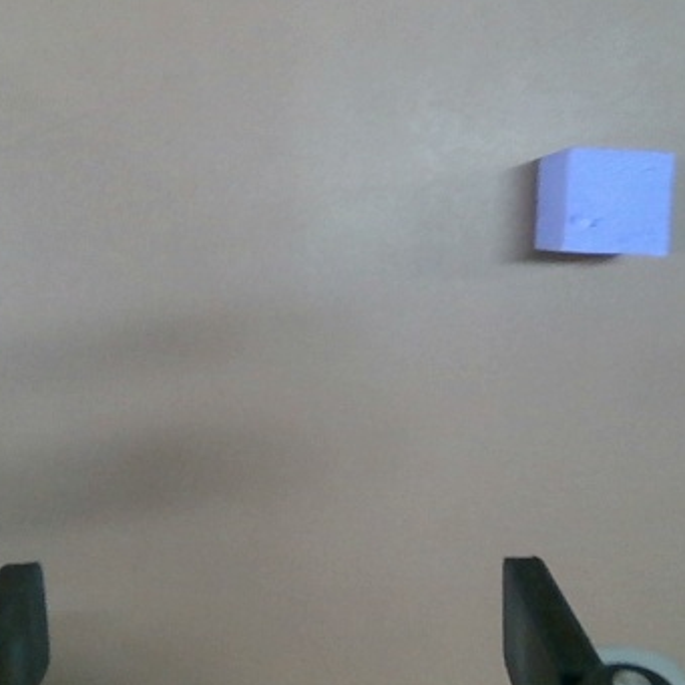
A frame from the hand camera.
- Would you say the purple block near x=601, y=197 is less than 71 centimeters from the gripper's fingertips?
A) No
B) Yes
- B
